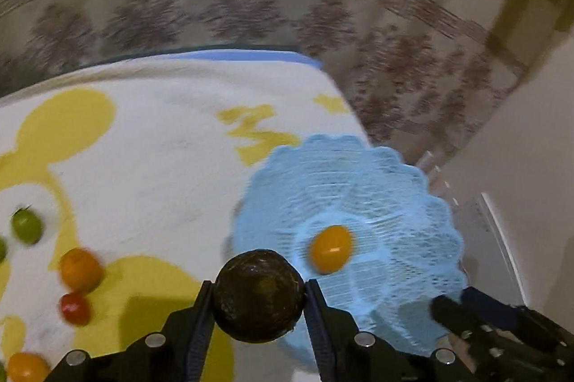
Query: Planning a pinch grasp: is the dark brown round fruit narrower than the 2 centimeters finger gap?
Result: no
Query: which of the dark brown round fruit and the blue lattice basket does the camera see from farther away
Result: the blue lattice basket
